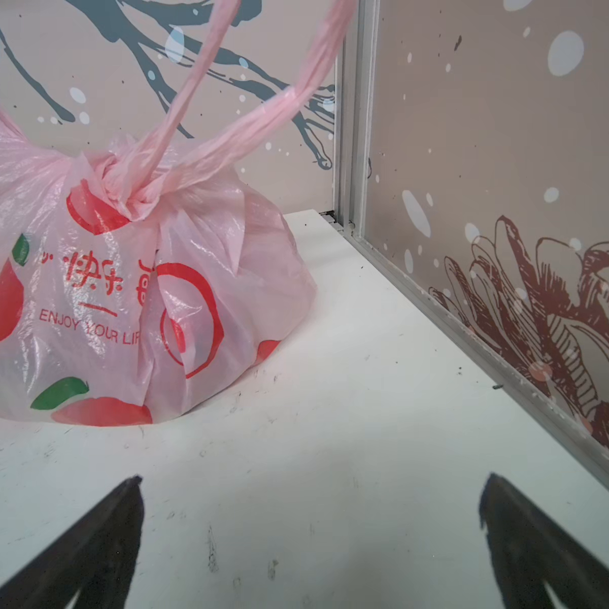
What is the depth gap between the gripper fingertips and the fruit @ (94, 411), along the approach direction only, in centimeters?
8.6 cm
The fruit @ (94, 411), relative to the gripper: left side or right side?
left
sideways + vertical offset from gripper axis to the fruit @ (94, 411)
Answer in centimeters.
12.3 cm to the left, 5.3 cm down
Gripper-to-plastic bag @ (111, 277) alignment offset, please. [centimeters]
10.3 cm to the left, 1.7 cm up
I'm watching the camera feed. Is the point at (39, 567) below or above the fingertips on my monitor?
below
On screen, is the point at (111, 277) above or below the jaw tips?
above
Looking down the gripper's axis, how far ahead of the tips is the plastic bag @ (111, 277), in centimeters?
10.2 cm
